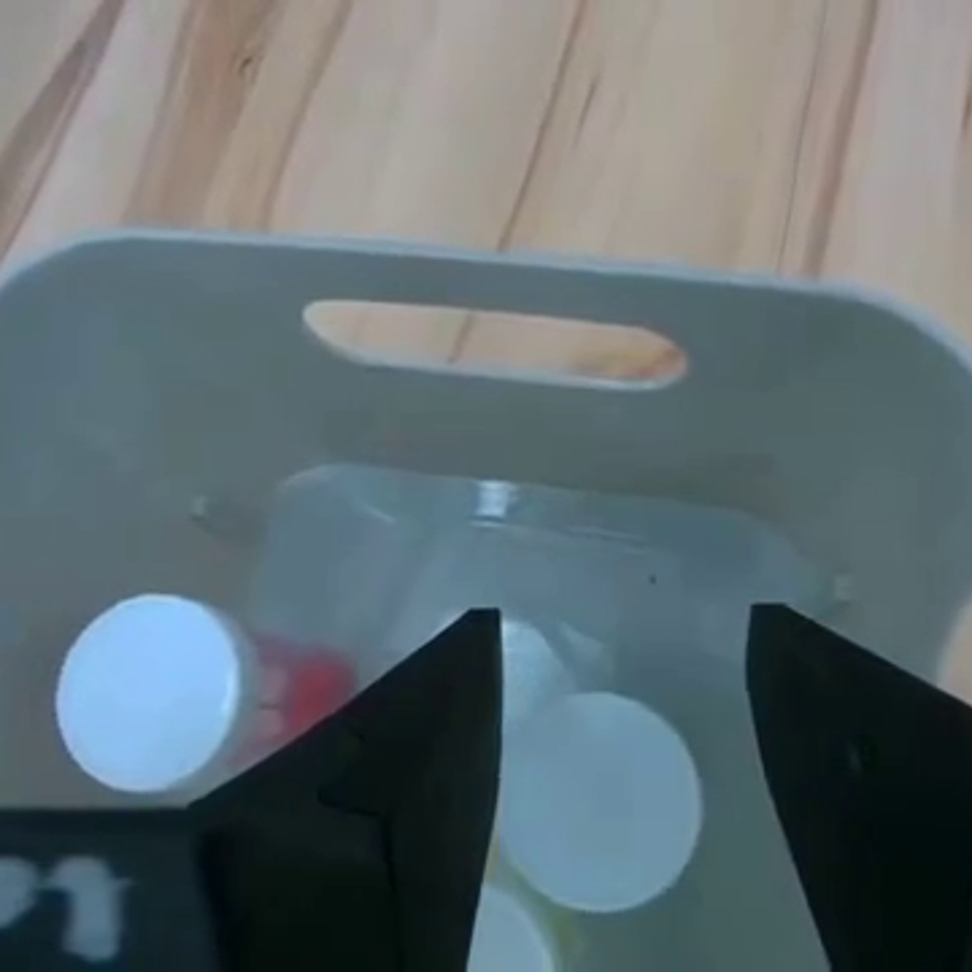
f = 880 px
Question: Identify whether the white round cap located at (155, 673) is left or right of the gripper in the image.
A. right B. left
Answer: B. left

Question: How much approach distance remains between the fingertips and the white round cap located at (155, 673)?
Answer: 0.8 cm

